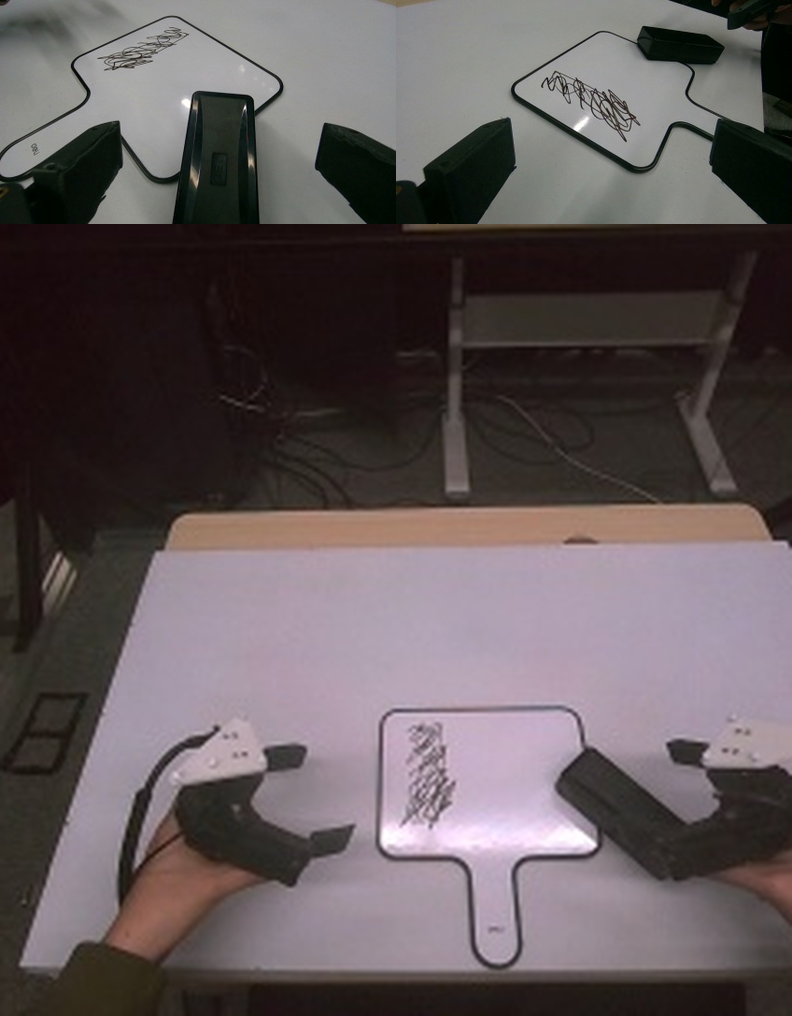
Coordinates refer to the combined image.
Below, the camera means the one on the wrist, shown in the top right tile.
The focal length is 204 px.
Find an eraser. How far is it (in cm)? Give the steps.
Pixel: (678, 44)
Edge pixels: (637, 41), (721, 53)
Size in the image = sqrt((721 - 637)^2 + (53 - 41)^2) = 85 px
True size: about 12.7 cm
Distance = focal length * true size / size in the image = 204 * 12.7 / 85 = 30.5 cm
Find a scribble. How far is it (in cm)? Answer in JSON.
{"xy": [592, 100], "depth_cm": 21.5}
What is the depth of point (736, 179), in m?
0.075
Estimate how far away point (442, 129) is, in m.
0.170
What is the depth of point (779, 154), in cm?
6.2
